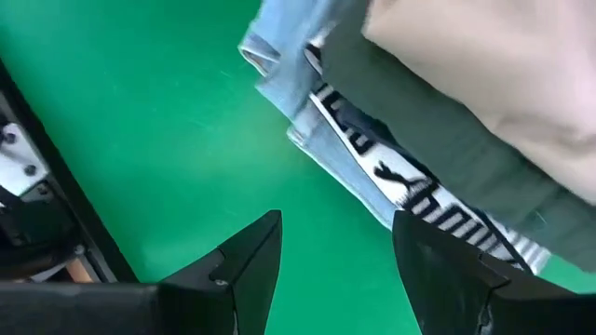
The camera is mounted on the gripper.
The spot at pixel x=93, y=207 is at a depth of 0.259 m.
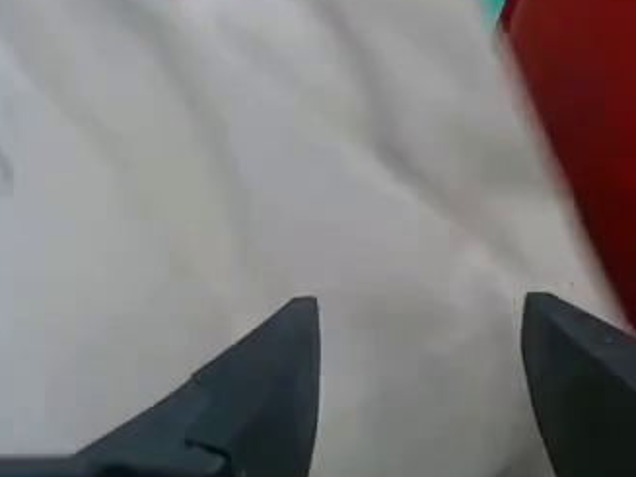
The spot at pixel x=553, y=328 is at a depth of 0.087 m.
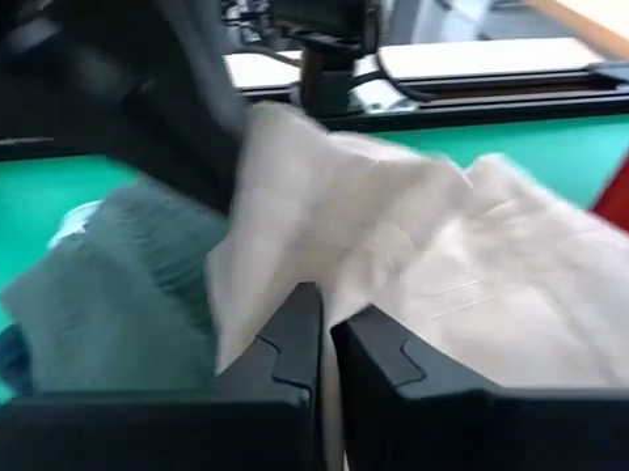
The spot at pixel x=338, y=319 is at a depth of 0.083 m.
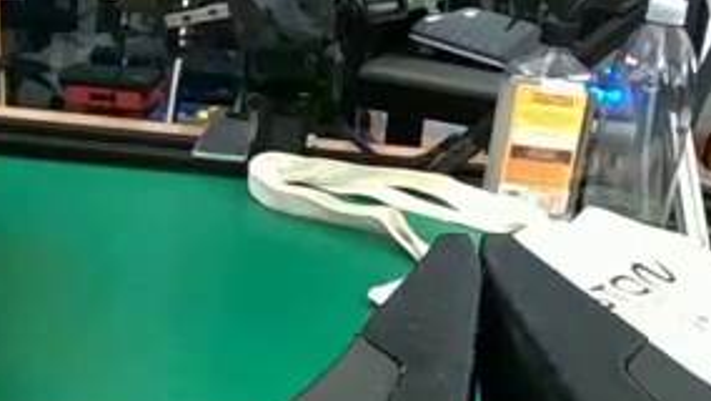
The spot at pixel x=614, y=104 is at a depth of 0.741 m.
